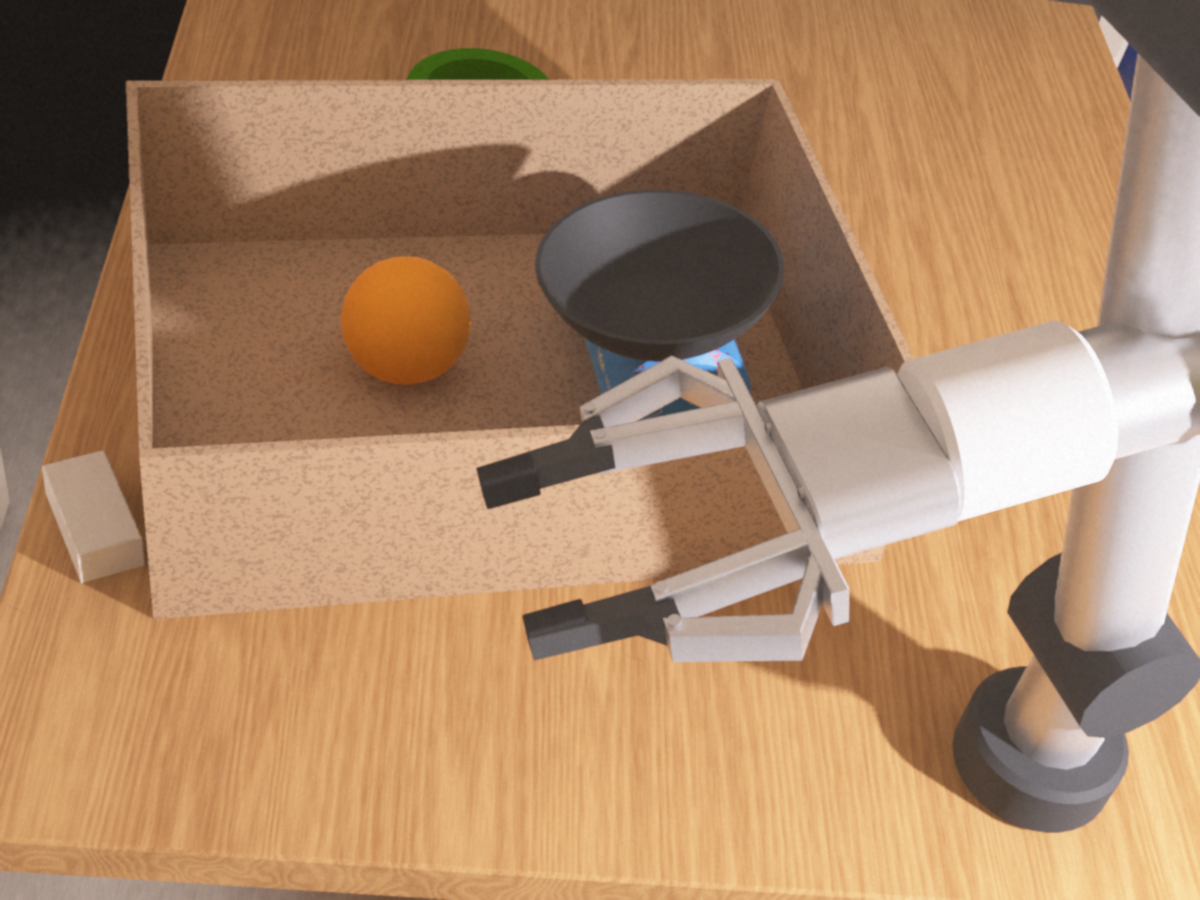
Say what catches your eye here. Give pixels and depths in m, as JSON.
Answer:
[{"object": "box", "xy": [93, 516], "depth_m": 0.859}]

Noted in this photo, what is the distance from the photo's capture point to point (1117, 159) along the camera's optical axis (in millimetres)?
1266

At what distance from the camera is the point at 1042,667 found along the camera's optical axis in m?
0.782

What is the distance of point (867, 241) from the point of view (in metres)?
1.151

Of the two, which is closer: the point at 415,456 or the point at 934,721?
the point at 415,456

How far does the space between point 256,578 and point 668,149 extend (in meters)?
0.410

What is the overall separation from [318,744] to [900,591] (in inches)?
13.20

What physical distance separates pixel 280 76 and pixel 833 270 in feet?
1.493

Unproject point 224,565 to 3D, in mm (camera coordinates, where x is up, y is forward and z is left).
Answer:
(-58, 829, 187)

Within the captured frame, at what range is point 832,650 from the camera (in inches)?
35.25

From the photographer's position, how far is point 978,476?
0.568 m

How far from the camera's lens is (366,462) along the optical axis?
2.613ft

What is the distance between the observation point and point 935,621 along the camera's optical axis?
3.018 ft

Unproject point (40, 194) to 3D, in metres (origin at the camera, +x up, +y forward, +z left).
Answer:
(0.351, 2.280, 0.768)

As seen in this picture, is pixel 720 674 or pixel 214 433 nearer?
pixel 720 674

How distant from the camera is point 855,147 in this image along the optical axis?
1.228m

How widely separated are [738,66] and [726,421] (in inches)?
29.11

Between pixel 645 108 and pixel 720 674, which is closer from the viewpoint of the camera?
pixel 720 674
